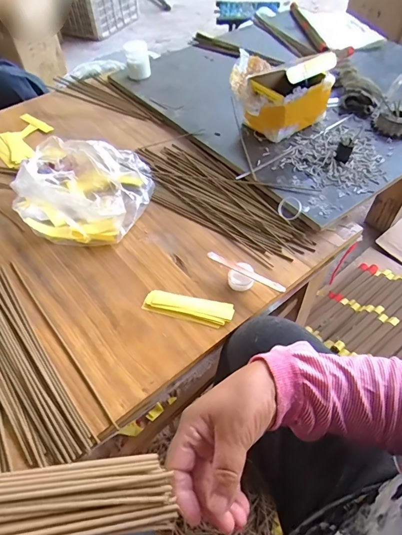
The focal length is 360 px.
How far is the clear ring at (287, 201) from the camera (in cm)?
60.6
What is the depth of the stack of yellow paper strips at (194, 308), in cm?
50.7
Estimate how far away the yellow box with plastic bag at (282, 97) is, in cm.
72.9
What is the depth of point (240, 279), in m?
0.515
